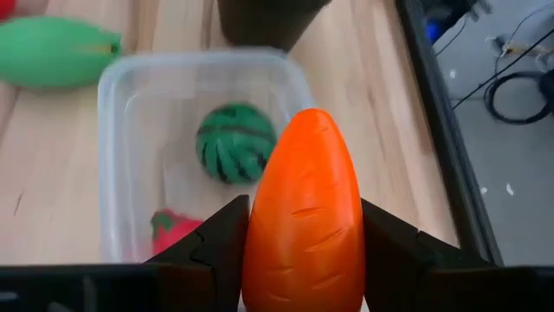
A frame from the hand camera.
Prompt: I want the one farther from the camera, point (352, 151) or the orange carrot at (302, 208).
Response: point (352, 151)

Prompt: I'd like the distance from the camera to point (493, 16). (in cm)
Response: 204.3 centimetres

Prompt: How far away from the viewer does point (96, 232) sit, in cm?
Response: 20.1 centimetres

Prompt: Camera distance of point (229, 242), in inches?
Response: 2.8 inches

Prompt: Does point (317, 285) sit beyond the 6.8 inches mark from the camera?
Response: no

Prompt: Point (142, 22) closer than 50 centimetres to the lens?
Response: yes

